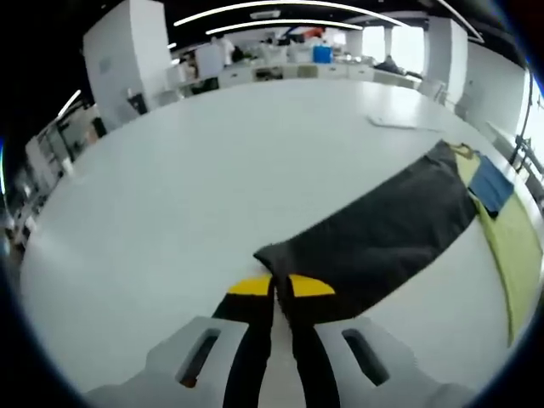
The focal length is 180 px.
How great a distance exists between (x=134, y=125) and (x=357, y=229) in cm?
100.0

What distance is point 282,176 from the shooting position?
0.226 metres

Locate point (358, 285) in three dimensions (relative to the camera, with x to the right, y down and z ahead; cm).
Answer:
(6.3, 6.7, 12.3)

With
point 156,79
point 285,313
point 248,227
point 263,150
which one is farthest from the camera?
point 156,79

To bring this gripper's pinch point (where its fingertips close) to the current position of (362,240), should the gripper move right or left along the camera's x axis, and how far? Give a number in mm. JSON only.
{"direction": "right", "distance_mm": 78}

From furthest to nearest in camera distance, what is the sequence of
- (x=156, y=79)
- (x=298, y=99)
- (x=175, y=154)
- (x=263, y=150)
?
1. (x=156, y=79)
2. (x=298, y=99)
3. (x=175, y=154)
4. (x=263, y=150)

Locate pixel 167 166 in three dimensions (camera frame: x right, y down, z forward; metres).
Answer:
(-0.200, -0.063, 0.279)

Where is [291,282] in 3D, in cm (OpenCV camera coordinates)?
(0.8, 4.7, 9.8)

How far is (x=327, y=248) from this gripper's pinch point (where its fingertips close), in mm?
52

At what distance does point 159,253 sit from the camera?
15.9 centimetres

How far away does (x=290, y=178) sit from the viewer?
222 millimetres

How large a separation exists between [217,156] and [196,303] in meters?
0.222

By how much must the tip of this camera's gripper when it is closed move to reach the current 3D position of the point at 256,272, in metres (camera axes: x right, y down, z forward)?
(-0.016, 0.009, 0.019)

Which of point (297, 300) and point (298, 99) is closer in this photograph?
point (297, 300)

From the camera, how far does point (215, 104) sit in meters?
0.518

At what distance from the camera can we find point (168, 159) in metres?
0.296

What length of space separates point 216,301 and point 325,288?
93mm

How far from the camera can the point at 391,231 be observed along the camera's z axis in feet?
0.491

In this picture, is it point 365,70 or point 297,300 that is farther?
point 365,70

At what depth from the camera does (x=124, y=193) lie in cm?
24.2

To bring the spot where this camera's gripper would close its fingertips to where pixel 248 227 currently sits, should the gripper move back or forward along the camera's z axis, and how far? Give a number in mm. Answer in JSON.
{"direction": "forward", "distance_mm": 52}

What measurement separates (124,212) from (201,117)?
0.348m

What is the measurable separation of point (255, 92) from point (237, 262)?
62.6 centimetres

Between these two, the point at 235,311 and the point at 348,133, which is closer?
the point at 235,311

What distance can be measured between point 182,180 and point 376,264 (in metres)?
0.266

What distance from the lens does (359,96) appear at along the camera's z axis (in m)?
0.494

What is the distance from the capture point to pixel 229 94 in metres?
0.604
